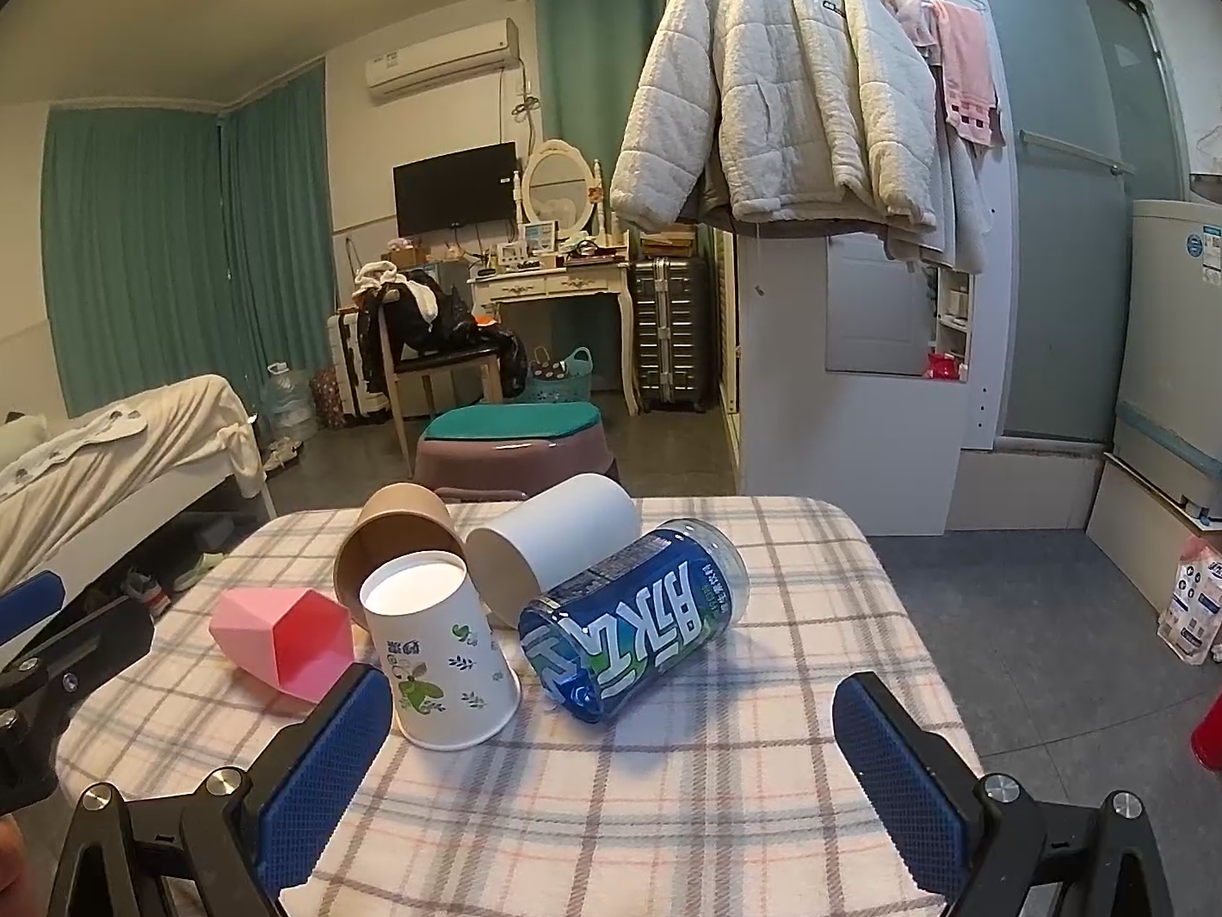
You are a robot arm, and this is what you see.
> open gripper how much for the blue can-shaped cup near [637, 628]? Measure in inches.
I'd estimate 2.5 inches.
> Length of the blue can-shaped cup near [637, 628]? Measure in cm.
12.0 centimeters, roughly.
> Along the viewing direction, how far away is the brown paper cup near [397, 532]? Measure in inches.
I'd say 13.3 inches.
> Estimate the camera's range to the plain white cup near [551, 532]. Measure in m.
About 0.304 meters from the camera.
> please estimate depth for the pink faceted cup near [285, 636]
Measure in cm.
I'd say 24.3 centimeters.
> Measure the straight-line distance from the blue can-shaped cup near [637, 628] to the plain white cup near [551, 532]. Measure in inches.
Around 3.7 inches.
